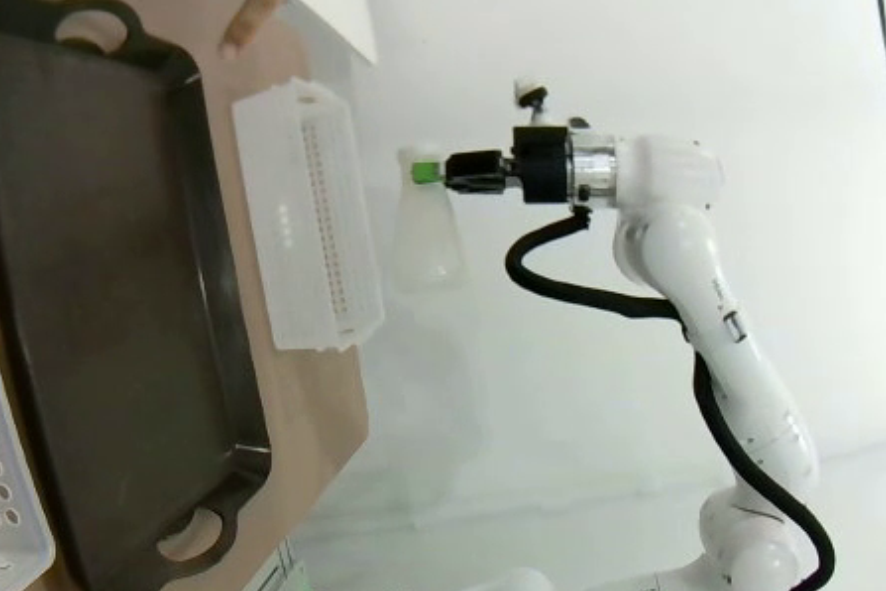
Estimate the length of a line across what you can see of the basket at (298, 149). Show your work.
Real span: about 27.7 cm
Edges: (285, 85), (333, 348)
Span in the image = sqrt((333 - 285)^2 + (348 - 85)^2) = 267 px
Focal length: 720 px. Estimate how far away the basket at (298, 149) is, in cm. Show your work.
Depth = focal length * real span / span in the image = 720 * 27.7 / 267 = 74.7 cm
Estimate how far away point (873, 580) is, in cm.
160.9
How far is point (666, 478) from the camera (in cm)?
169.5
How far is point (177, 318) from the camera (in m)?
0.556
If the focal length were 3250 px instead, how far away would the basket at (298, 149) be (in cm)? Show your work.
Depth = focal length * real span / span in the image = 3250 * 27.7 / 267 = 337.2 cm
